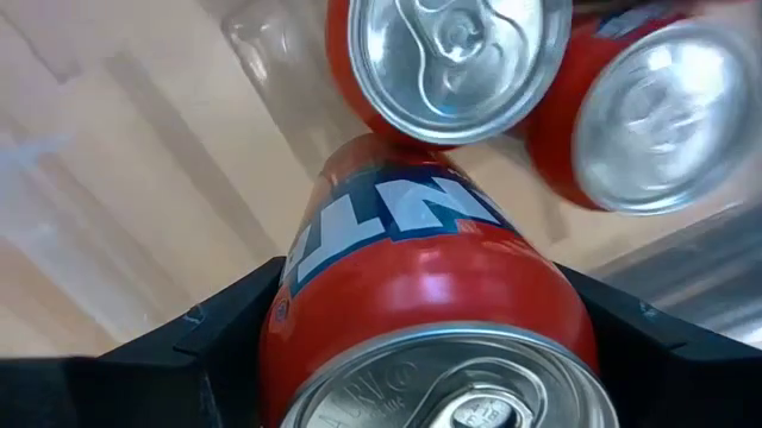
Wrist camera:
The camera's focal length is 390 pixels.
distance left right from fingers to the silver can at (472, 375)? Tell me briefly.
About 0.5 centimeters right.

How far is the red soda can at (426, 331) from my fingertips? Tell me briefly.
Distance is 5.0 centimeters.

